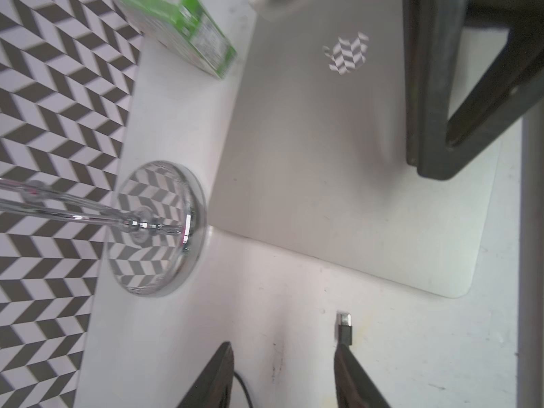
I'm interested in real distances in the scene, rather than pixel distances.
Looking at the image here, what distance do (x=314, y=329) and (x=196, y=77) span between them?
0.966 feet

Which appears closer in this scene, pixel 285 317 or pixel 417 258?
pixel 417 258

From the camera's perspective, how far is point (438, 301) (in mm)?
140

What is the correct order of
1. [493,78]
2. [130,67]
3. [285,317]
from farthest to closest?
[130,67], [285,317], [493,78]

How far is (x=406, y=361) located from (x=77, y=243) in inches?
16.04

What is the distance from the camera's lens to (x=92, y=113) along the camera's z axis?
329mm

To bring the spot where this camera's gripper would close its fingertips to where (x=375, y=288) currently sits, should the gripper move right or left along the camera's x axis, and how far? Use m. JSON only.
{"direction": "right", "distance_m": 0.073}

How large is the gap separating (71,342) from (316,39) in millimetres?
476

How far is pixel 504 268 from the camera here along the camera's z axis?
12.9 centimetres

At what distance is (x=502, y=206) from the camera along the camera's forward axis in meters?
0.134

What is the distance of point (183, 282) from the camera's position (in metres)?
0.239

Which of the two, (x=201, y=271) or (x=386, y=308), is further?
(x=201, y=271)

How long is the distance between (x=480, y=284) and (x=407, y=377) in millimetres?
69

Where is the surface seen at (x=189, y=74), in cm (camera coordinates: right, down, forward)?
(-10.5, -15.5, 29.8)

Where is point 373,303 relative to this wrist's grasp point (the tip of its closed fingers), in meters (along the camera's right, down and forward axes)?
(0.071, 0.009, 0.063)

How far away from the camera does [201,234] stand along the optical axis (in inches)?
9.06

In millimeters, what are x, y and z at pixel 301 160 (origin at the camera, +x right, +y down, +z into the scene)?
(25, -33, 194)

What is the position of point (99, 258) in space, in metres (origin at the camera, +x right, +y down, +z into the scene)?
(-0.263, 0.079, 0.340)

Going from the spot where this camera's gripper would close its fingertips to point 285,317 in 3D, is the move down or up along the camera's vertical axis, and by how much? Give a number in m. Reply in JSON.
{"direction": "down", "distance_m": 0.031}

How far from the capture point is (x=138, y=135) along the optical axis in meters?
0.345

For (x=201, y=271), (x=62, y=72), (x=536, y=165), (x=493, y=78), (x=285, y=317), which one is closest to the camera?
(x=493, y=78)

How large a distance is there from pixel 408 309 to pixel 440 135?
10.5cm

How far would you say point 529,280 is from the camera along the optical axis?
0.122 metres

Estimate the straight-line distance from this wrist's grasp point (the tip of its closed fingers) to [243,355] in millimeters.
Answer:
125

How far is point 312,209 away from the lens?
0.182 meters

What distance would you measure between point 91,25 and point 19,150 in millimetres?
184

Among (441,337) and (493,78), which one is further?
(441,337)
